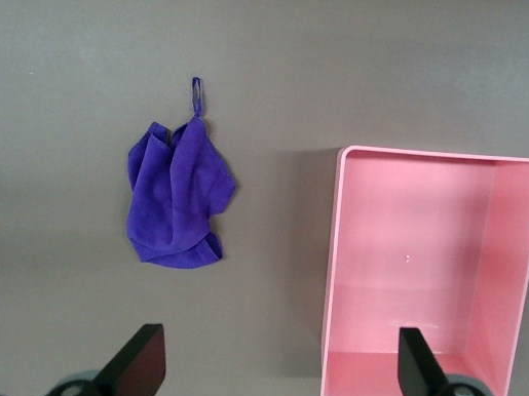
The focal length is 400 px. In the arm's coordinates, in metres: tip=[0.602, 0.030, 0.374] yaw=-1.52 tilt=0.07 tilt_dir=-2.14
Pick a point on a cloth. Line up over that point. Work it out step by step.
Cloth: at (182, 183)
Going straight down, the gripper lands at: (284, 190)
Offset right in the image ≈ -0.127 m
Offset up in the image ≈ 0.018 m
Image right, in the arm's axes = (cos(yaw), sin(yaw)) = (cos(-1.52), sin(-1.52)) = (0.051, -0.999)
Image up, in the arm's axes = (-sin(yaw), cos(yaw)) = (0.999, 0.051)
Move = offset right × image right + offset up × image up = -0.127 × (0.051, -0.999) + 0.018 × (0.999, 0.051) = (0.012, 0.128) m
Goal = tip + move = (0.602, 0.030) + (0.012, 0.128) = (0.614, 0.158) m
Distance to move = √(0.012² + 0.128²) = 0.129 m
Lined up before the move (within 0.02 m)? 0.129 ≥ 0.02, so no
